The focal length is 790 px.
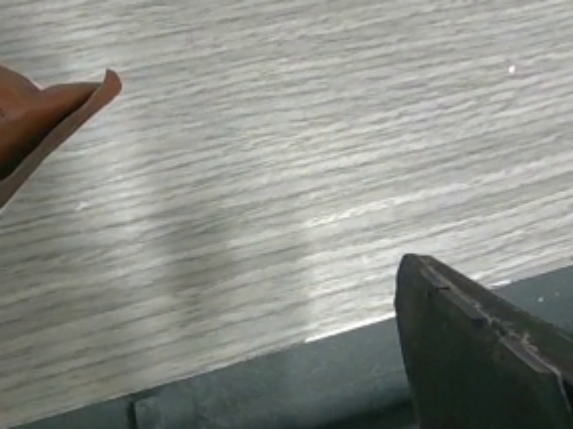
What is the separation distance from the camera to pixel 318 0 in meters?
0.199

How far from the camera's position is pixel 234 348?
19.5cm

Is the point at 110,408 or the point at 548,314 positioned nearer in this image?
the point at 110,408

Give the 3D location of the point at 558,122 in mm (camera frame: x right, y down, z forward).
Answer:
(76, -26, 226)

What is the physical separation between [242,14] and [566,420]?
133 mm

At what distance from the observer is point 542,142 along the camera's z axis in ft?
0.736

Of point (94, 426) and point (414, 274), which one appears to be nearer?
point (414, 274)

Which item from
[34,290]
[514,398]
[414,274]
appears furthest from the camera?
[34,290]

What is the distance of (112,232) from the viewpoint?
0.600ft

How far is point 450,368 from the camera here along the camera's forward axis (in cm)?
12.3

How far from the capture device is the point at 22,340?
0.176 metres

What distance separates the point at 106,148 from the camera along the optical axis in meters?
0.182

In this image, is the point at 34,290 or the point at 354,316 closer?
the point at 34,290

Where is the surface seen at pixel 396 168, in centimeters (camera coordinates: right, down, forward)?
(2.8, -1.2, 20.9)

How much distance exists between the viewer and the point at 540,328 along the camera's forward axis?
4.32 inches

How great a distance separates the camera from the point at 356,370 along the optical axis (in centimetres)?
21.5

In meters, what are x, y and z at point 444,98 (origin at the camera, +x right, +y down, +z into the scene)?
(0.042, -0.031, 0.213)

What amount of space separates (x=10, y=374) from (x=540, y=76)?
0.525 feet

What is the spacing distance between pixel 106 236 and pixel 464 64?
4.17 inches

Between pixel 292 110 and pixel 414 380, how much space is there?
0.082m

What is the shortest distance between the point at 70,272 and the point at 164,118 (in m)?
0.043

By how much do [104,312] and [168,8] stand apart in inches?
2.91

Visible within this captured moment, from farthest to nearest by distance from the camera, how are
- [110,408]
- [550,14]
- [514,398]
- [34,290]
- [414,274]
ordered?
[550,14], [110,408], [34,290], [414,274], [514,398]
